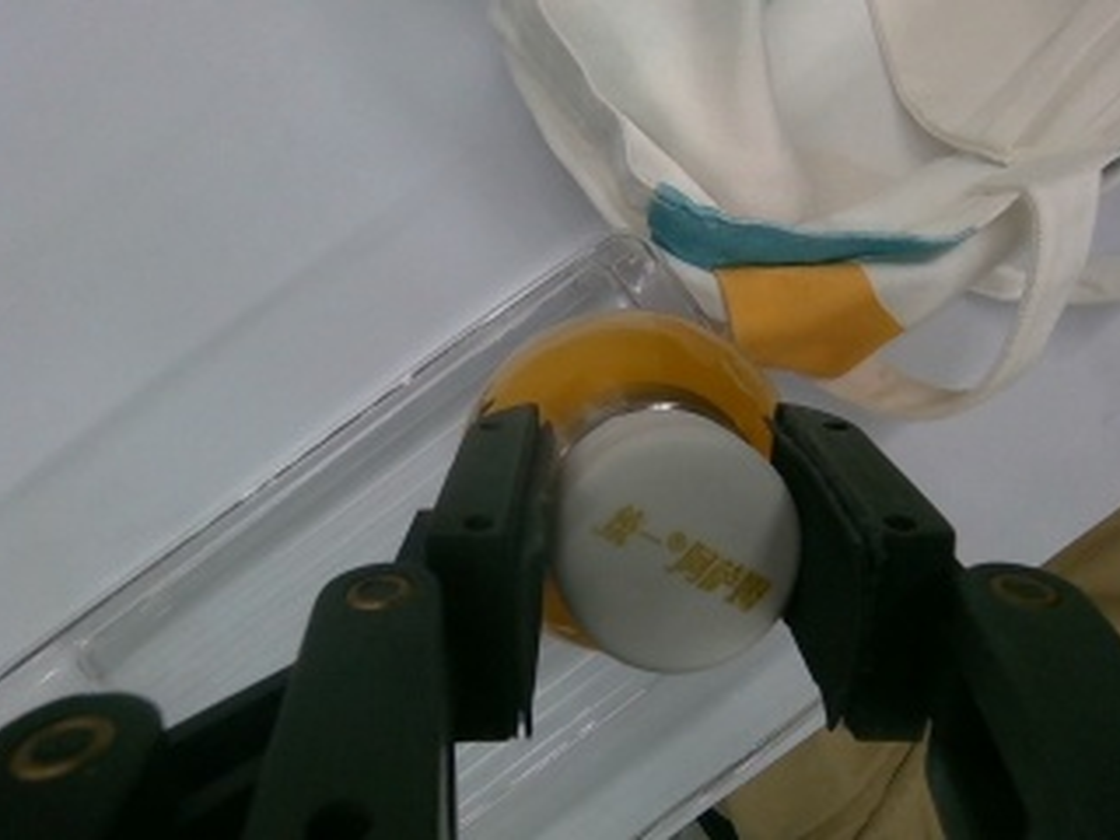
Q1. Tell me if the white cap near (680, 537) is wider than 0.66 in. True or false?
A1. True.

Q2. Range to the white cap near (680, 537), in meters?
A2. 0.090

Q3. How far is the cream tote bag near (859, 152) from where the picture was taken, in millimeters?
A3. 295

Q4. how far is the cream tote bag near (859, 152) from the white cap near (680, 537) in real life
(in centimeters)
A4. 25.6

